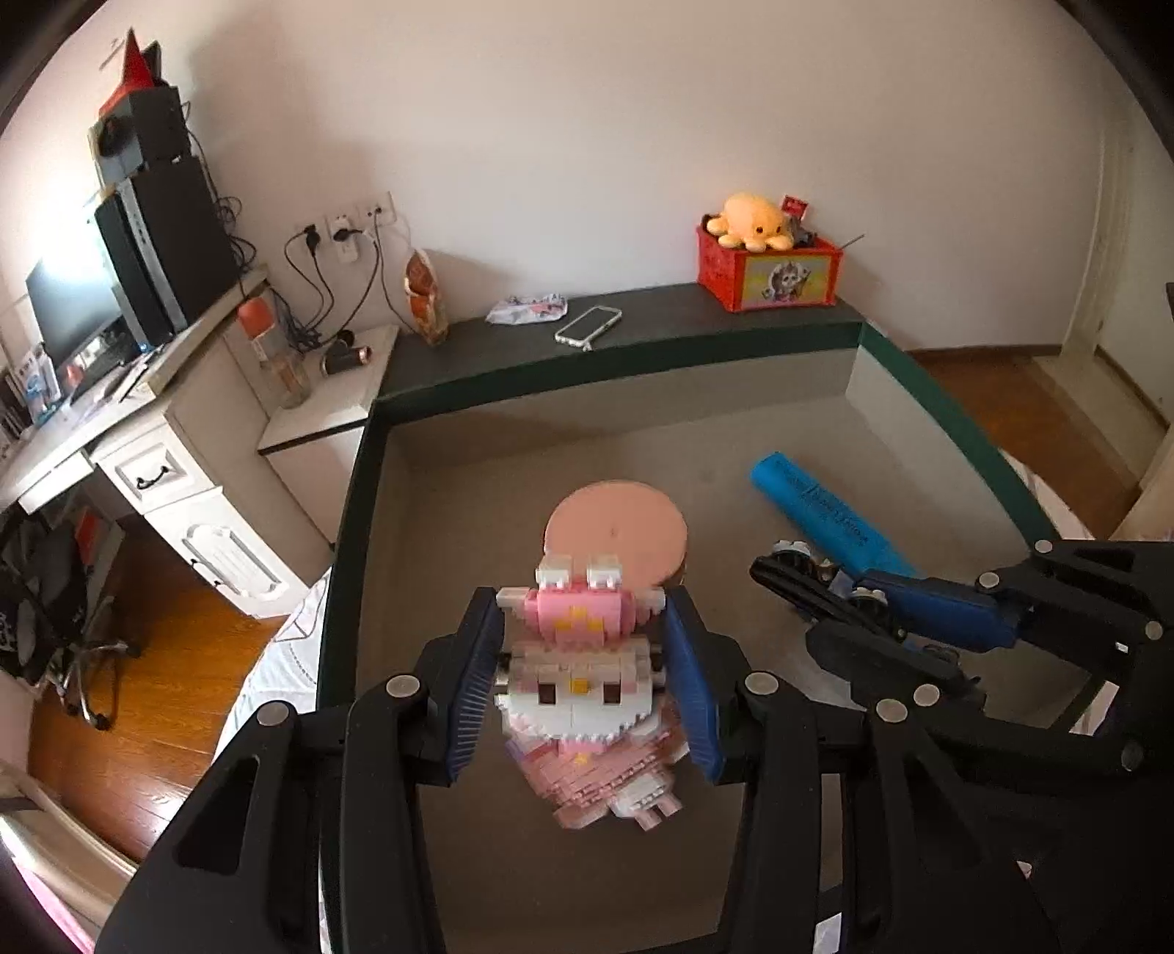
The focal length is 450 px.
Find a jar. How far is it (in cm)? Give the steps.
Location: (617, 529)
Endpoints: (552, 513), (686, 552)
Size in pixels = √((686 - 552)² + (552 - 513)²) = 140 px
Real size ≈ 4.4 cm
Depth = focal length · real size / size in pixels = 450 · 4.4 / 140 = 14.1 cm
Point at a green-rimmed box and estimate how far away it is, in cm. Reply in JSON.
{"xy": [353, 514], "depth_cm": 16.3}
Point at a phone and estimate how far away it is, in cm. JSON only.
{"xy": [588, 325], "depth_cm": 96.0}
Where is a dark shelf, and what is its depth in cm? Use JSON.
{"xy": [661, 323], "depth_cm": 94.4}
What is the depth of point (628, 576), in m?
0.127
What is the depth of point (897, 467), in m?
0.203
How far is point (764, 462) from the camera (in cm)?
20.4
